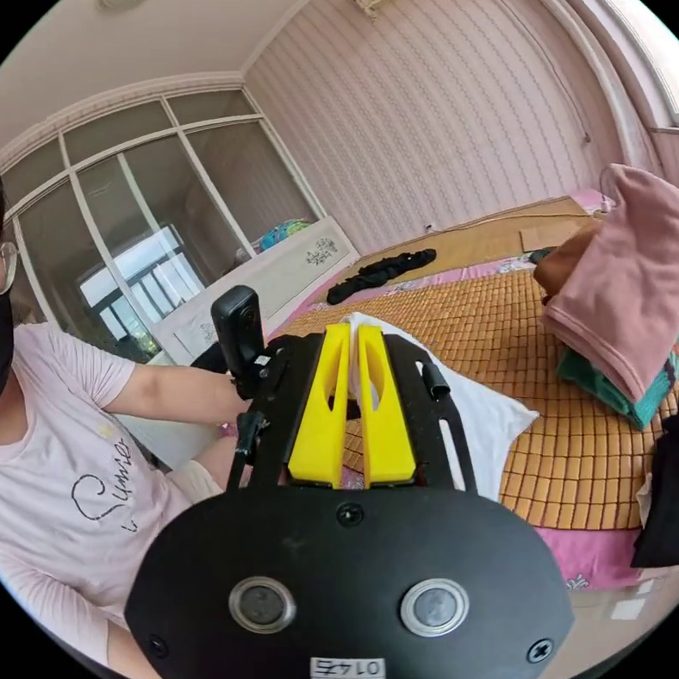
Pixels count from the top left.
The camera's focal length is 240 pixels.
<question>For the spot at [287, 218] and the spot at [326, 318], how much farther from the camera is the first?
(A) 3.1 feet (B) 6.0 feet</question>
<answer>(A)</answer>
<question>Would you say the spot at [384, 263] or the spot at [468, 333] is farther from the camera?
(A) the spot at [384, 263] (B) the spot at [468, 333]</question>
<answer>(A)</answer>
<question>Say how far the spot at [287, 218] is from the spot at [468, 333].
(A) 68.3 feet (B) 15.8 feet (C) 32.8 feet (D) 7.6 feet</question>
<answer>(D)</answer>
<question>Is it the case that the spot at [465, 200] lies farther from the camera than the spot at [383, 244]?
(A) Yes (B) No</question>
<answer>(B)</answer>
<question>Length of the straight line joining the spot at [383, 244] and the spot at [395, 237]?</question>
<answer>0.5 feet</answer>
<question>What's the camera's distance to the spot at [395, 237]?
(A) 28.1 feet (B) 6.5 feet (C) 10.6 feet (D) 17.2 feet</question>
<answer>(B)</answer>
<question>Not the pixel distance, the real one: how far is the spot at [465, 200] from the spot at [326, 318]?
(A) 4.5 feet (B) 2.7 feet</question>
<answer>(A)</answer>
